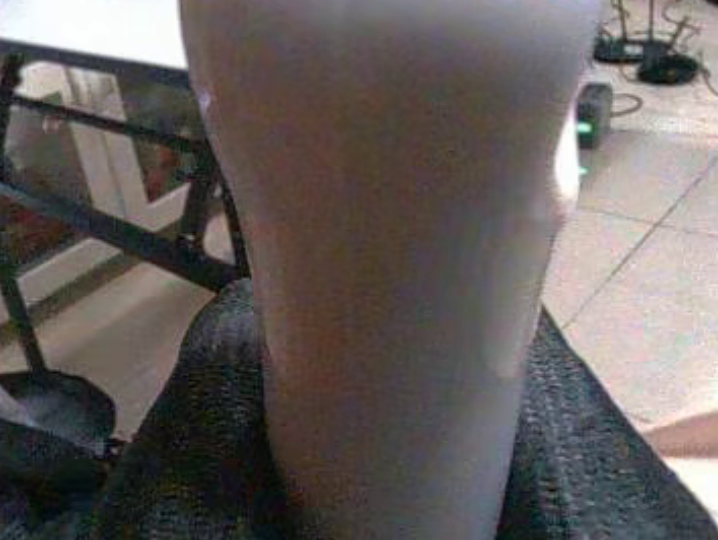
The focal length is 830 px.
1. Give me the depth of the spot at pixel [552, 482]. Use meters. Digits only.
0.064
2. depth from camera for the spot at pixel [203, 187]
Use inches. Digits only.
29.6
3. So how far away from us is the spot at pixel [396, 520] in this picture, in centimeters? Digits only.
6.1
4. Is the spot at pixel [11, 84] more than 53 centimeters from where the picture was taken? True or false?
True
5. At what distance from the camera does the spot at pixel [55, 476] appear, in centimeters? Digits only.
85.9
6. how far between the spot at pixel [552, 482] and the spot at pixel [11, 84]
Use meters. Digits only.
1.046
